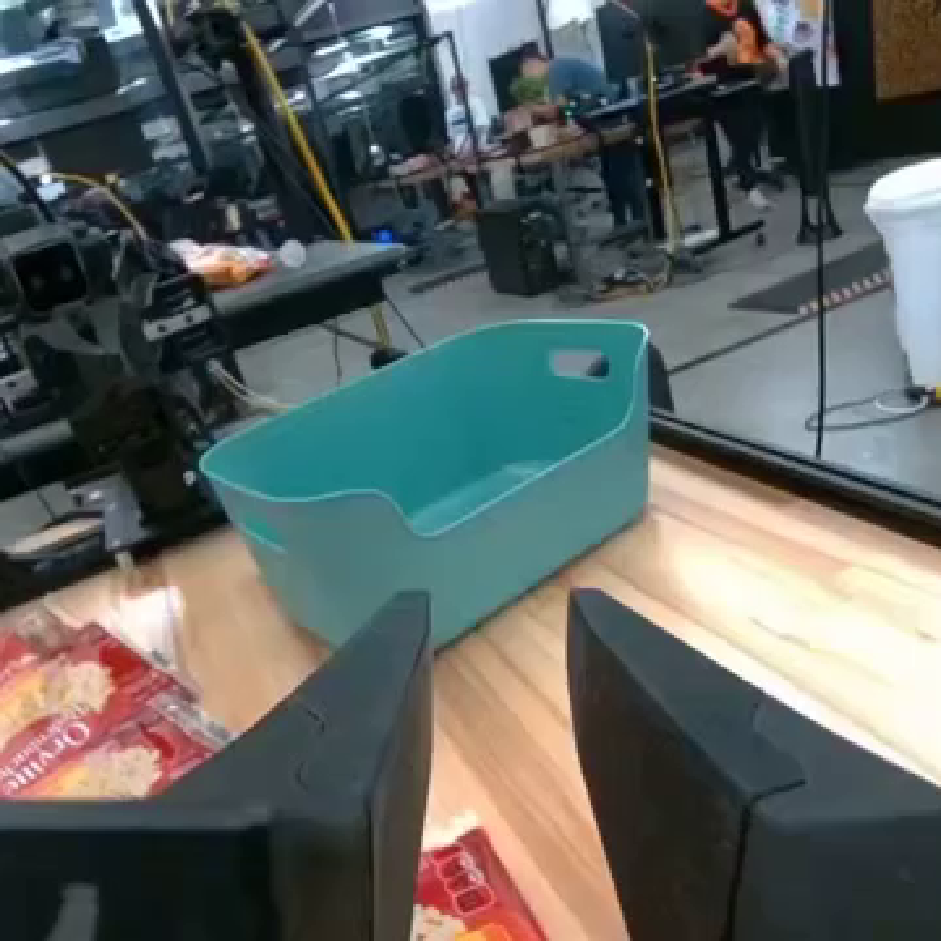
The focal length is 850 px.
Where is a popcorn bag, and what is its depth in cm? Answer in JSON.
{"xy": [43, 691], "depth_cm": 50.3}
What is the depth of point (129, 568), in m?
0.718
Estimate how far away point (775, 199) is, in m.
5.323
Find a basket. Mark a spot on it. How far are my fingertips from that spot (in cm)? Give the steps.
Where the fingertips would meet: at (511, 618), depth: about 10.9 cm
Basket: at (443, 479), depth: about 65.1 cm
Ahead = object depth - fingertip depth = 65.1 - 10.9 = 54.2 cm
Right of the fingertips: about 0.0 cm
Down from the fingertips: about -1.4 cm
Distance = sqrt(ahead^2 + right^2 + down^2) = sqrt(54.2^2 + 0.0^2 + (-1.4)^2) = 54.2 cm
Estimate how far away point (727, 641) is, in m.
0.420
